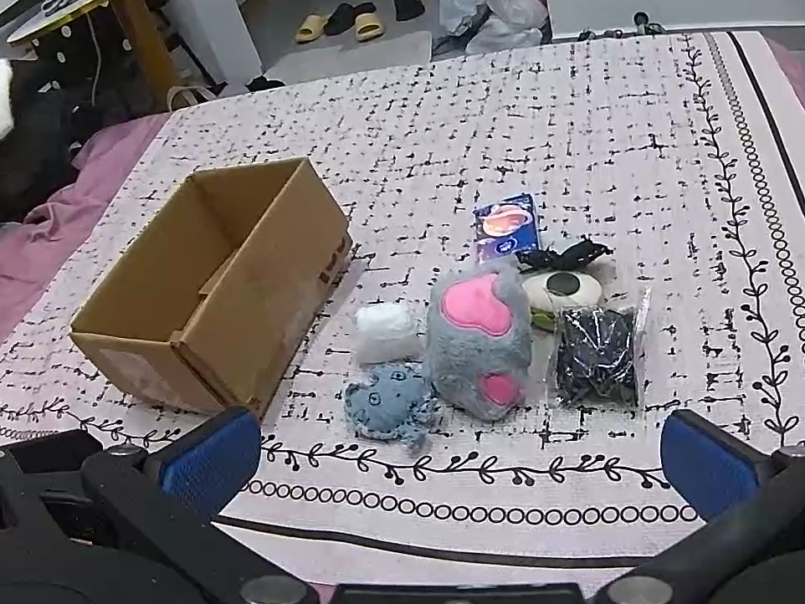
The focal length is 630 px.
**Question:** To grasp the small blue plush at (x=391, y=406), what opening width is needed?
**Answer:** 2.5 inches

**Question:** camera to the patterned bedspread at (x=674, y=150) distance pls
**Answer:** 23.0 inches

